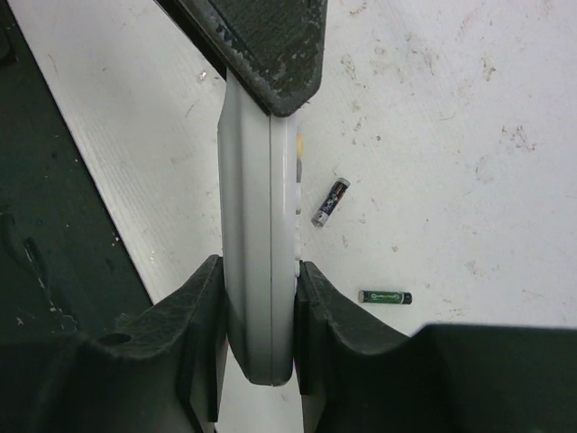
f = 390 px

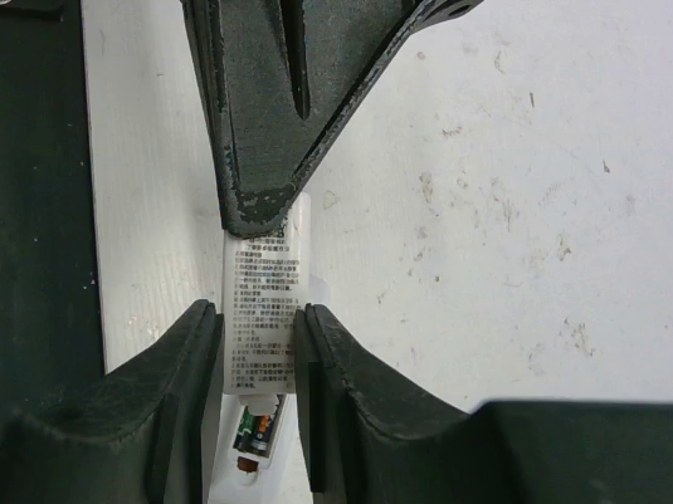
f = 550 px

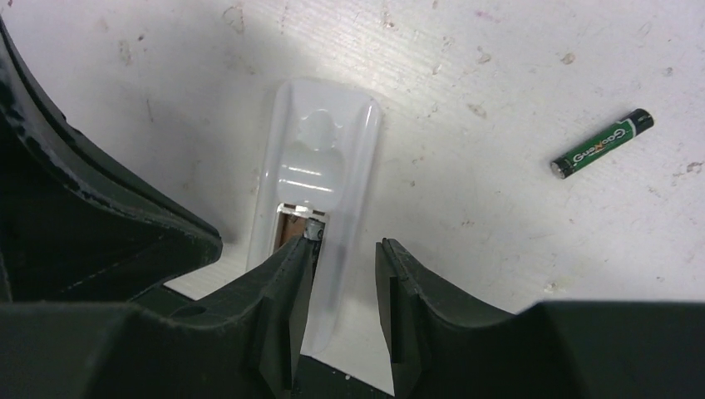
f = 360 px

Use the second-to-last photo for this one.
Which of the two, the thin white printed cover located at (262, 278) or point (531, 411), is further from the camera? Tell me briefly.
That's the thin white printed cover located at (262, 278).
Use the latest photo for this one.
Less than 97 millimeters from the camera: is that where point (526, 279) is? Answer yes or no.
No
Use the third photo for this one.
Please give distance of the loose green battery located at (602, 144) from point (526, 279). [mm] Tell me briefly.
I'd say 73 millimeters.
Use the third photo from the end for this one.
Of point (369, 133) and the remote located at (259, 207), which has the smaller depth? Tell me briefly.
The remote located at (259, 207) is closer to the camera.
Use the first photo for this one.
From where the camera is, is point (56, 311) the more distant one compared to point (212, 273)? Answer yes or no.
Yes
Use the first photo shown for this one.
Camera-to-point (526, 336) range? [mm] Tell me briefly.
Roughly 35 millimeters.
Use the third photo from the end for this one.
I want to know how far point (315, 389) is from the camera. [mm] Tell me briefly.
75 millimeters from the camera.
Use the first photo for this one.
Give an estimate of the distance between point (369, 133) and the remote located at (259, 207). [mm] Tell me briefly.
It's about 254 millimeters.
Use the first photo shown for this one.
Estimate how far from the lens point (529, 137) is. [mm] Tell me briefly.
Somewhere near 370 millimeters.
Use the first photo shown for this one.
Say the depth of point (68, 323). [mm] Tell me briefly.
Around 274 millimeters.
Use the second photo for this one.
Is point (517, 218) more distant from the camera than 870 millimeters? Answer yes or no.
No
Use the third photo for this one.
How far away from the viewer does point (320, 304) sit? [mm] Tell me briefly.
Its depth is about 195 millimeters.
